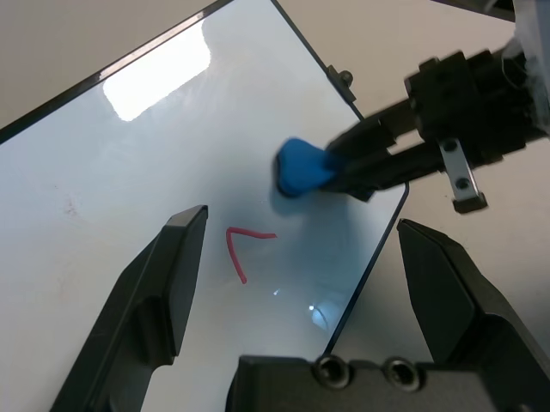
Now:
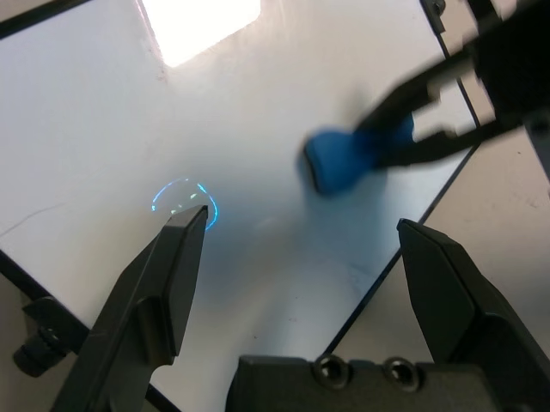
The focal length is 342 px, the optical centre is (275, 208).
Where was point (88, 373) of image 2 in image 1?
on the gripper
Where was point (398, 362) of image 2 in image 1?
on the gripper
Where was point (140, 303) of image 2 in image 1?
on the gripper
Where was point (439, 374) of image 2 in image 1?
on the gripper
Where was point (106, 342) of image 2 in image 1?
on the gripper
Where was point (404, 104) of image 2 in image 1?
moved
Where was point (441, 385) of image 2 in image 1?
on the gripper
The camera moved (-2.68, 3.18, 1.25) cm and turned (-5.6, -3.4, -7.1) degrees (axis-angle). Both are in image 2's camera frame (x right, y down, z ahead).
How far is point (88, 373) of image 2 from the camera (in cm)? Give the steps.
Same point in image 1: it moves with the camera, so can't triangulate
Estimated depth ≈ 6.0 cm
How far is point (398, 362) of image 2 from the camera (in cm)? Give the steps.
Same point in image 1: it moves with the camera, so can't triangulate
Estimated depth ≈ 6.1 cm
